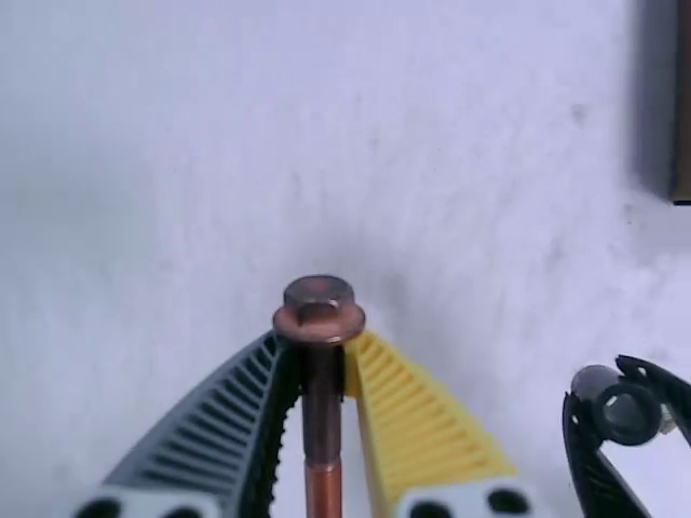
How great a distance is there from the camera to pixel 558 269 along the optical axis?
10.80 inches

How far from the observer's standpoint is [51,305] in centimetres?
25.7

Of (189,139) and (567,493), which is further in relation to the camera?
(567,493)

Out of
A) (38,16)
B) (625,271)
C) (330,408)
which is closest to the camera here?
(330,408)

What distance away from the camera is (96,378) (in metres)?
0.26

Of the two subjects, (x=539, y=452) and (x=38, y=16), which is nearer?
(x=38, y=16)

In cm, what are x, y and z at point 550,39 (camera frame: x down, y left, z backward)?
(-11.8, -10.9, -26.2)

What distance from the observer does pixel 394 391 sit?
10.4 centimetres

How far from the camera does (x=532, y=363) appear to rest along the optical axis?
0.28m

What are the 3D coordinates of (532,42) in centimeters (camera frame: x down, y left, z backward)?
(-11.6, -9.9, -26.2)

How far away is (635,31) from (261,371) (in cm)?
27.9

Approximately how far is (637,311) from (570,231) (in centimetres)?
6.2

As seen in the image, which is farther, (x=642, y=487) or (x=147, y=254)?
(x=642, y=487)

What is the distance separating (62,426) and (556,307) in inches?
10.96

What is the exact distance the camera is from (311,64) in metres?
0.26

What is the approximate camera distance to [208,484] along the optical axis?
8.0 centimetres

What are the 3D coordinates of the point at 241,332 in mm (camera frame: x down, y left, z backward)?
(40, 58, -265)

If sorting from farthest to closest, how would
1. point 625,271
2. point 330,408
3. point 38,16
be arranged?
point 625,271
point 38,16
point 330,408

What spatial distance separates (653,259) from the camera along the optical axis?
0.28 metres

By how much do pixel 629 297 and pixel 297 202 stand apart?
7.70 inches

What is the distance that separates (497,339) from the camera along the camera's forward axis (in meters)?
0.28

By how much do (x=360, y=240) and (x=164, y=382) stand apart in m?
0.13

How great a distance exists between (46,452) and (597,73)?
36.1 centimetres
